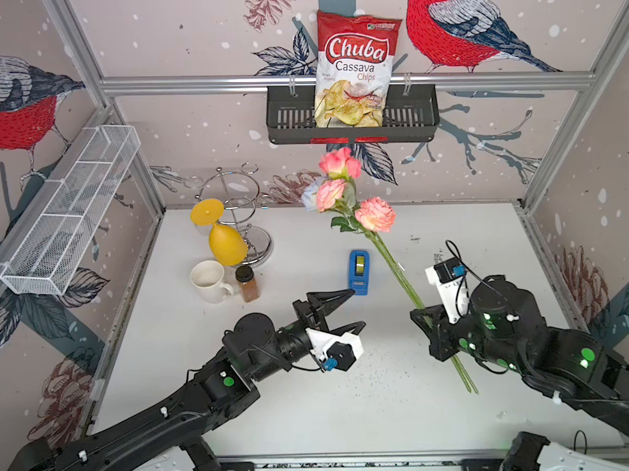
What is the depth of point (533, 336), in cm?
47.7
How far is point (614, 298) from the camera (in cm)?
90.3
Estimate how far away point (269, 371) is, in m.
0.595
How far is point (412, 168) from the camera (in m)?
1.193
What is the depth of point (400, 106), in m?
0.962
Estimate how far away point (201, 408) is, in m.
0.527
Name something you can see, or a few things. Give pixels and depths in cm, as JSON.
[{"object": "chrome wire glass rack", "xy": [237, 187], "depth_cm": 122.5}, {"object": "brown spice jar", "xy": [244, 274], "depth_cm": 94.8}, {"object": "Chuba cassava chips bag", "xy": [353, 76], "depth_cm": 86.3}, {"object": "white ceramic mug", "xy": [207, 276], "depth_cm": 99.1}, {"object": "yellow plastic wine glass", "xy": [227, 245], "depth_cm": 92.1}]
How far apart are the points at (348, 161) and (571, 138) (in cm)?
69.0
